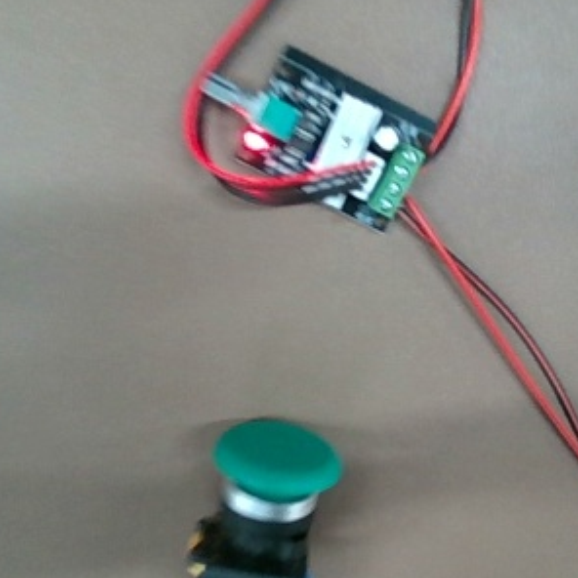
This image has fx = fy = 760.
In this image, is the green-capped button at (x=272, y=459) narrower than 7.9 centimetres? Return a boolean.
True
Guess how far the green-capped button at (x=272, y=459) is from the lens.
0.224 metres.
